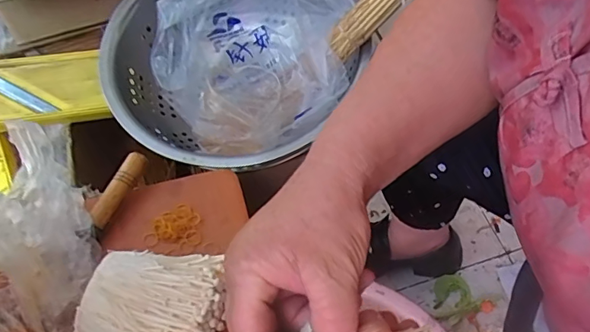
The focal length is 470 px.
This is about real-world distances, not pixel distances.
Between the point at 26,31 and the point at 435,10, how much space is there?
2.284 feet

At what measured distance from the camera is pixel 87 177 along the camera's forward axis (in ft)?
3.518

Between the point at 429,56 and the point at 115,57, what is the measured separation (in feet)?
1.657

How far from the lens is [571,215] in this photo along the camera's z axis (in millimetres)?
203

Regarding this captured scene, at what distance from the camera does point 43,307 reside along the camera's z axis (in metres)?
0.444

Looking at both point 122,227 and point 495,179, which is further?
point 122,227

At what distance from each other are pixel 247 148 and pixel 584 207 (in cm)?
47.8

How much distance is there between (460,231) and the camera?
2.650 feet

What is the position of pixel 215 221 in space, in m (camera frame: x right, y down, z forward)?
(-0.087, 0.064, 0.537)

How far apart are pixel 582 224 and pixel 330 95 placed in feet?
1.354

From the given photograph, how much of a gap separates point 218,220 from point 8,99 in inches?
15.34

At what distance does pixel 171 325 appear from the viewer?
40.2 cm

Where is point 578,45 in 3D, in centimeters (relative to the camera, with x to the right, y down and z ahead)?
(13.1, -5.6, 20.6)

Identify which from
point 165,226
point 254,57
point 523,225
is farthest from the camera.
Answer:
point 254,57

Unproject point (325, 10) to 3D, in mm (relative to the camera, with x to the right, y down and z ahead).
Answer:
(45, -211, 659)

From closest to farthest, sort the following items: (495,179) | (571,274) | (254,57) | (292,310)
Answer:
(571,274)
(292,310)
(495,179)
(254,57)

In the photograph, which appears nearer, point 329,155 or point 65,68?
point 329,155

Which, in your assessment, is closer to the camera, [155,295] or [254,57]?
[155,295]

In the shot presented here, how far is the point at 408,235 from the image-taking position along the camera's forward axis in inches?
26.44

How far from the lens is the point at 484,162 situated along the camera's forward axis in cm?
39.2

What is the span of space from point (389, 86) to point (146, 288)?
27.1cm

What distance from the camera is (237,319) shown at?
24.6 cm

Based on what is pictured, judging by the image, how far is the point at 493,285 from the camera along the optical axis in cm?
73.0
